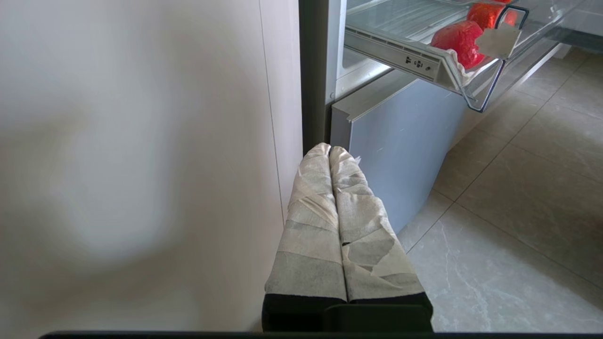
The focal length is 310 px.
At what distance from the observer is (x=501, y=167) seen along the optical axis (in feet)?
5.076

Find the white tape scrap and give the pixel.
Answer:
(496, 40)

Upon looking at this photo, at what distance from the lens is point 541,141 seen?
166.7cm

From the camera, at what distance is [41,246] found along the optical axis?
1.113ft

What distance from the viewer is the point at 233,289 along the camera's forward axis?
71.2 cm

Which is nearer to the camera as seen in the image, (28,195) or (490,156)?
(28,195)

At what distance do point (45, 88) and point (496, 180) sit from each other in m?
1.695

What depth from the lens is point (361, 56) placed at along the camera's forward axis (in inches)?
22.39

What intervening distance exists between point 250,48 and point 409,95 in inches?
14.20

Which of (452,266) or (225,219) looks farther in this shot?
(452,266)

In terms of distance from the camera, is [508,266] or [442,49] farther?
[508,266]

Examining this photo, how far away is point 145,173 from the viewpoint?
0.385 metres

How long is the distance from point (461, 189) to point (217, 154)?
1.334 meters

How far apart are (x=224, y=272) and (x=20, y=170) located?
0.428 meters

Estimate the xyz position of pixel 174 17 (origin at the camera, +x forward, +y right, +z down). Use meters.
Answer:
(0.312, -0.131, -0.159)

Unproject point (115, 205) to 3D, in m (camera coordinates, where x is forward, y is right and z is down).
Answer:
(0.379, -0.233, 0.041)

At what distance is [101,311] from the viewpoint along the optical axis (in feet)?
1.488

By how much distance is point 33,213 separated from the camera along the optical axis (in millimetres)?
315
